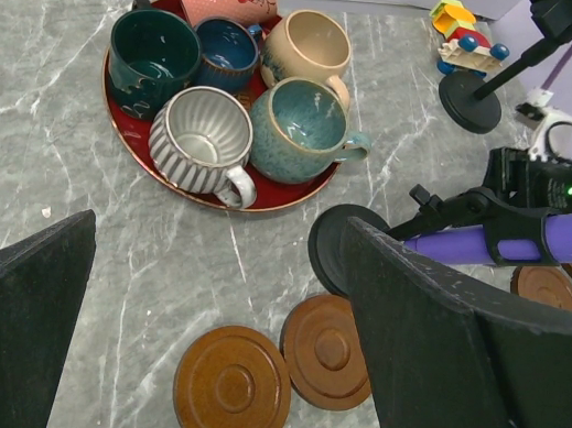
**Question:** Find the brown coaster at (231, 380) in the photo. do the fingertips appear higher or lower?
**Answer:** Higher

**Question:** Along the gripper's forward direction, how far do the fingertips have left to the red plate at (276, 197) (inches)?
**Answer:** About 8.0 in

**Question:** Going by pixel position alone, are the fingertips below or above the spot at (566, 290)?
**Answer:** Above

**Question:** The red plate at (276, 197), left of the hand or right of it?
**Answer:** Right

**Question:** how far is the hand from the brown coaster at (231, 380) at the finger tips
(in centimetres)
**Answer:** About 29.4 cm

